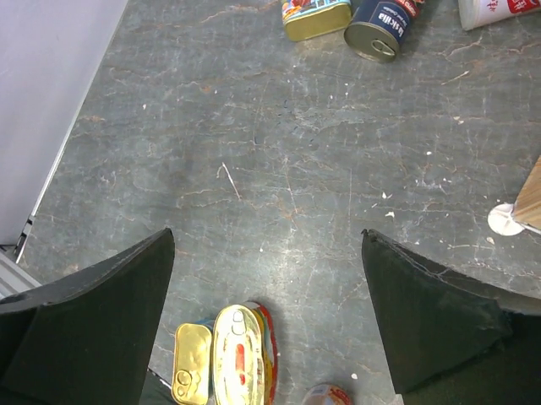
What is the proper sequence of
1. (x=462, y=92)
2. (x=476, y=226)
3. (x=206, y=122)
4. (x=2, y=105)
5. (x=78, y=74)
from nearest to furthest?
(x=476, y=226)
(x=462, y=92)
(x=206, y=122)
(x=2, y=105)
(x=78, y=74)

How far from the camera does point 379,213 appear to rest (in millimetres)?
418

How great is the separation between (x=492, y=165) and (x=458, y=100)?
3.58 inches

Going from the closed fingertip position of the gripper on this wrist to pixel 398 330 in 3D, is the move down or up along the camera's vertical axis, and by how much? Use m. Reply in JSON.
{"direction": "down", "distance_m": 0.025}

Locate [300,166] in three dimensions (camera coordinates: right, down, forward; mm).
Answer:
(42, -52, 465)

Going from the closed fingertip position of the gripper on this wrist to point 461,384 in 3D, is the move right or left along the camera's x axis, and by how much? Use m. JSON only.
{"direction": "right", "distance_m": 0.046}

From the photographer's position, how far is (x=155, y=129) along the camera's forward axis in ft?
1.861

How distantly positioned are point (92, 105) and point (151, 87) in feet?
0.461

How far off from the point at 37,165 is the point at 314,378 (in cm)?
66.7

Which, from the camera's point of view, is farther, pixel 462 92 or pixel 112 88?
pixel 112 88

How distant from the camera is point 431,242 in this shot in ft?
1.288

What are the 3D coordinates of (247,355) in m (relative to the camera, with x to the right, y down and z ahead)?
(-0.029, 0.188, 0.406)

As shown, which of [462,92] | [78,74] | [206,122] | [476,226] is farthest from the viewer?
[78,74]

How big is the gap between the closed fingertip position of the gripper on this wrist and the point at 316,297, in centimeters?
30.5

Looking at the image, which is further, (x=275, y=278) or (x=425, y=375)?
(x=275, y=278)

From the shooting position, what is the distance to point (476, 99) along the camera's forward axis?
40.1 centimetres

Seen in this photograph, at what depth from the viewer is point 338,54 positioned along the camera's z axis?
472mm

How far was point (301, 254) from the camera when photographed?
17.51 inches

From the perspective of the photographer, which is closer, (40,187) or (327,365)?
(327,365)

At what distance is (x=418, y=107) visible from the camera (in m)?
0.423

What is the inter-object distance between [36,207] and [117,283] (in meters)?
0.694

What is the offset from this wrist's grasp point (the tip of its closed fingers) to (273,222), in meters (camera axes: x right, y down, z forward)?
(0.006, 0.010, 0.316)

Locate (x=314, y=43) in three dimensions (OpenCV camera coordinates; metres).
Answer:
(0.065, -0.239, 0.489)

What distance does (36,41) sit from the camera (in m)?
0.592

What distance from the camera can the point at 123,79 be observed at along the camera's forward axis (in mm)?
615

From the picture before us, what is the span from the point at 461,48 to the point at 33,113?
734 millimetres

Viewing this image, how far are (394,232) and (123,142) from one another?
477 millimetres
